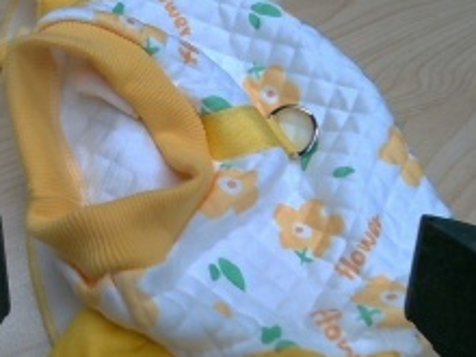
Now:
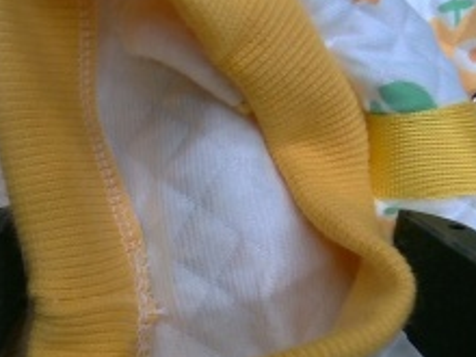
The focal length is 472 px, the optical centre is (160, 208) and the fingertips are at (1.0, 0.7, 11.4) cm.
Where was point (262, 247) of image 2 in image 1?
[146, 179]
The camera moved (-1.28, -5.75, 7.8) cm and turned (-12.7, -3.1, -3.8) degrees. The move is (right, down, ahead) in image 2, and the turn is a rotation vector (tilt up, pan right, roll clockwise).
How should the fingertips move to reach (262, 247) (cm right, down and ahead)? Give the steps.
Same point in image 1: (146, 179)
Lens distortion: small
Without the rotation = (146, 179) rotated by (12.7, 3.1, 3.8) degrees = (177, 71)
Disparity in y = 71 - 247 = -176 px
Pixels from centre = 71 - 208 = -137 px
Depth = (focal length * move down - pixels from centre * move ahead) / disparity = (472 * (-5.75) - (-137) * 7.8) / (-176) = (-2714 - (-1068.6)) / (-176) = -1645.4 / (-176) = 9.3 cm
Right of the camera = (x - centre x) * depth / focal length = (262 - 160) * 9.3 / 472 = 2.0 cm
Down from the camera = (y - centre y) * depth / focal length = (247 - 208) * 9.3 / 472 = 0.8 cm
Offset = (right, down, depth) - fingertips = (2.0, 0.8, 9.3) - (1.0, 0.7, 11.4) = (1.0, 0.1, -2.1) cm
Would the fingertips close on that exact spot? yes
